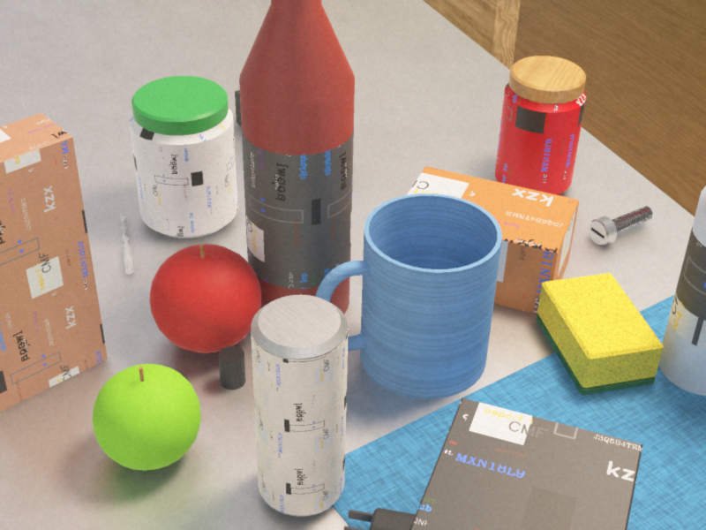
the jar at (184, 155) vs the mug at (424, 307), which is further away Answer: the jar
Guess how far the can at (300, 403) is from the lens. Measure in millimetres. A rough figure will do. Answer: 579 mm
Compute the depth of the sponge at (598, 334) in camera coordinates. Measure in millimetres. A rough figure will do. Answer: 726 mm
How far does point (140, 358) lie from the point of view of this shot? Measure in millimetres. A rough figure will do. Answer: 753 mm
